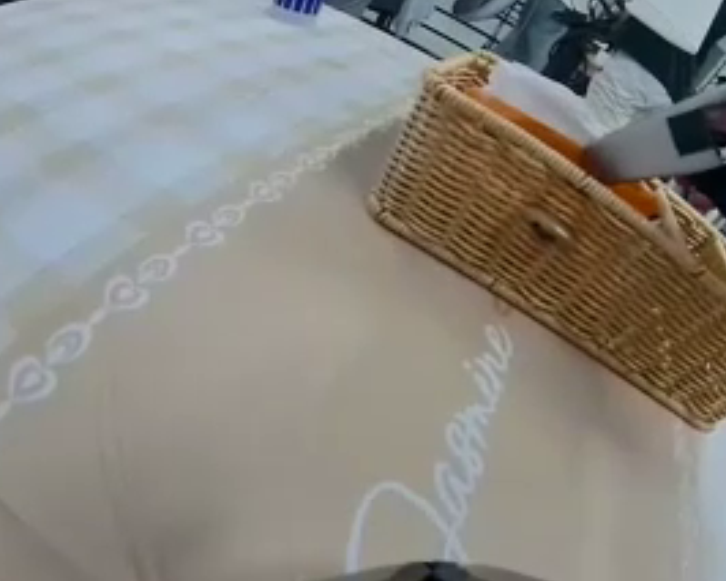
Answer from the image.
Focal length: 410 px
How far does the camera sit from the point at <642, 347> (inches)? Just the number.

8.2

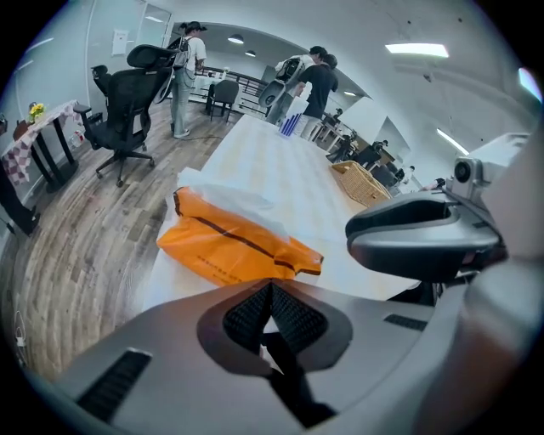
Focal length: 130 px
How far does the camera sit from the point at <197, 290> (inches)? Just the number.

4.2

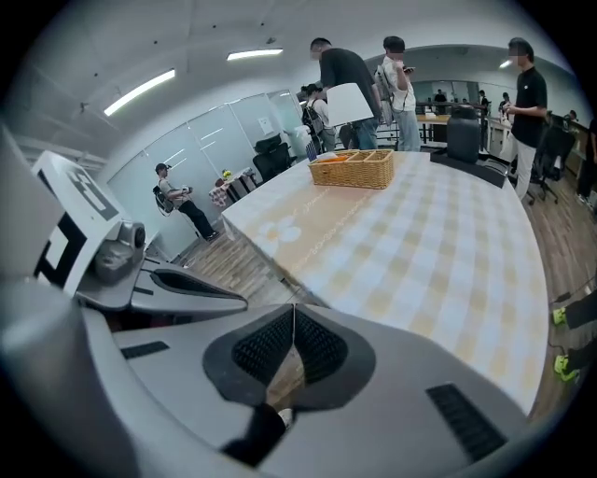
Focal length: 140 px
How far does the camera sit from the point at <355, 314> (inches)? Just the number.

6.6

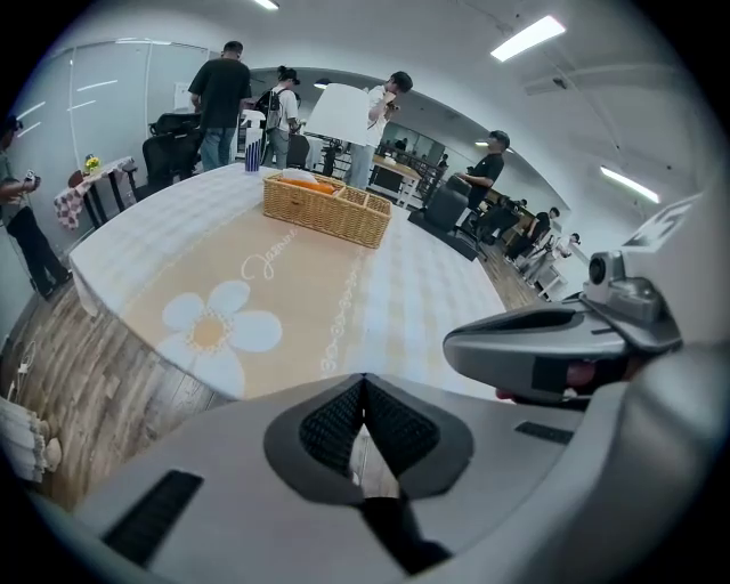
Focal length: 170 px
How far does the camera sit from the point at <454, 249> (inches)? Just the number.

20.6

